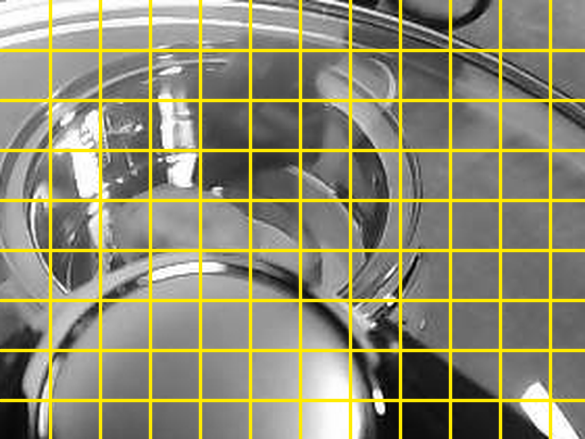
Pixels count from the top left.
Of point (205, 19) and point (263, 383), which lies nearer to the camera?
Should be point (263, 383).
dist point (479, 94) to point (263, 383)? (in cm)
My estimate is 12.3 cm.
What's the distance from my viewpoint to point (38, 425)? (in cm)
10.3 cm.
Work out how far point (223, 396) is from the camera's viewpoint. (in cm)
Somewhere near 10.3 cm.
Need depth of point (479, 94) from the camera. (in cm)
Estimated at 21.0 cm.
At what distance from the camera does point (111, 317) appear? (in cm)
Its depth is about 10.7 cm.
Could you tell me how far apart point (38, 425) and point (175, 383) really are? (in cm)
Roughly 1.6 cm.
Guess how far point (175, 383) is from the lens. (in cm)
That's 10.4 cm.
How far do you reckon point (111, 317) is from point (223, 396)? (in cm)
Best guess: 1.6 cm.
